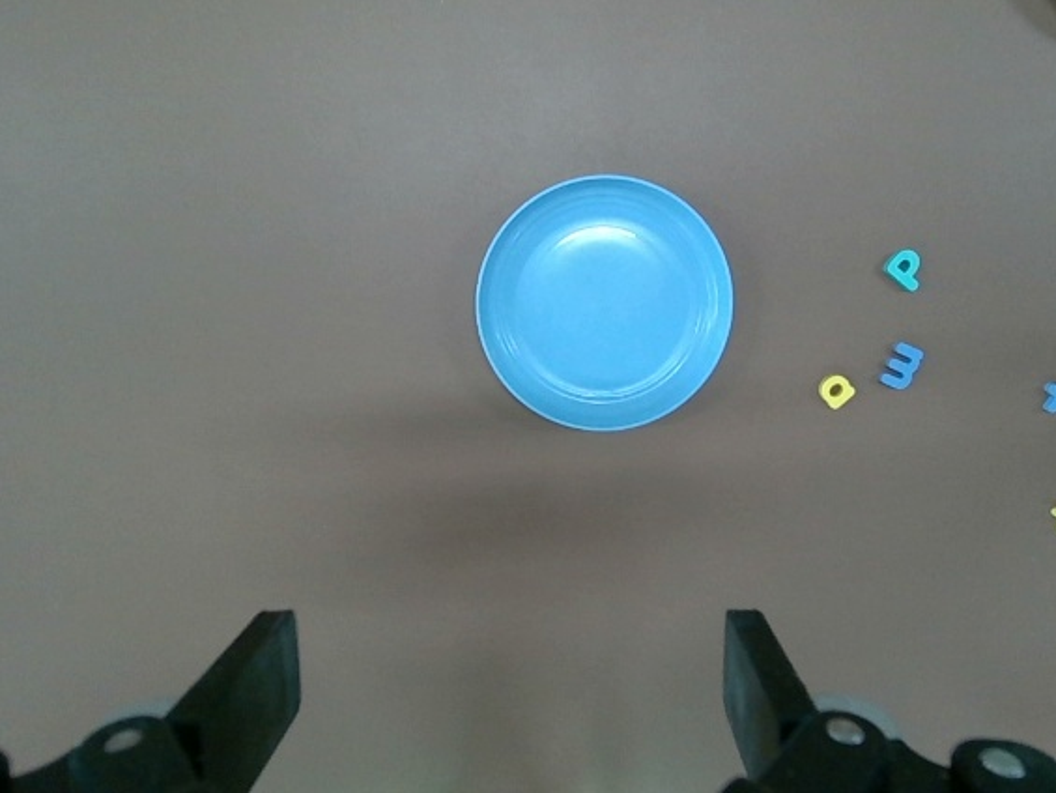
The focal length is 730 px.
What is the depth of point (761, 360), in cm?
59.2
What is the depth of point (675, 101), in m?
0.56
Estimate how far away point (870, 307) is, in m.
0.59
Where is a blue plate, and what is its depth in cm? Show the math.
Pixel: (604, 279)
Edge pixels: (477, 302), (731, 302)
Size in pixels = 731 - 477 = 254 px
Physical size ~ 19.5 cm
Depth = focal length * physical size / size in pixels = 730 * 19.5 / 254 = 56.0 cm
